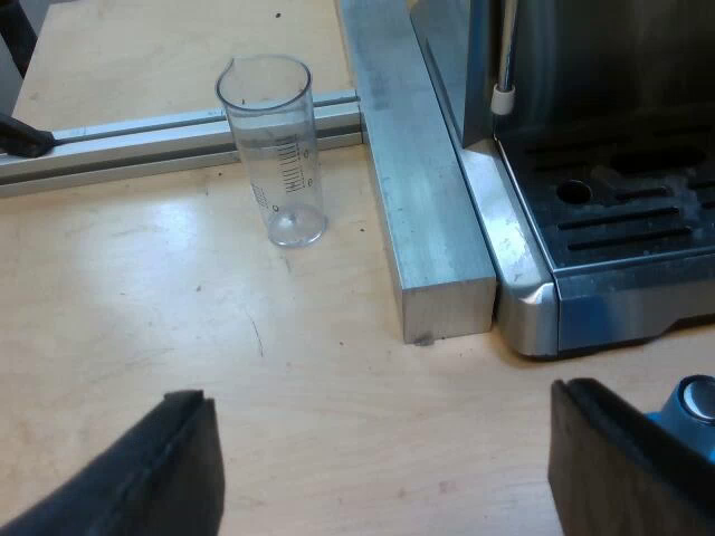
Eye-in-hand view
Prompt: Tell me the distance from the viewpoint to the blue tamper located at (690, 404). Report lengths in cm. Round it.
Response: Roughly 28 cm

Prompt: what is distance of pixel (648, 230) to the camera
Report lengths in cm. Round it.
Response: Roughly 36 cm

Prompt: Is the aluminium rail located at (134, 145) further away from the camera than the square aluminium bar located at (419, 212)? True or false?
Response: True

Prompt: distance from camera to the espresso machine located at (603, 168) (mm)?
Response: Roughly 393 mm

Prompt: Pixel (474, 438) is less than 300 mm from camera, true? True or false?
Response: False

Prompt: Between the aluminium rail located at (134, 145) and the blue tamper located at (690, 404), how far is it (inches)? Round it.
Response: Roughly 15 in

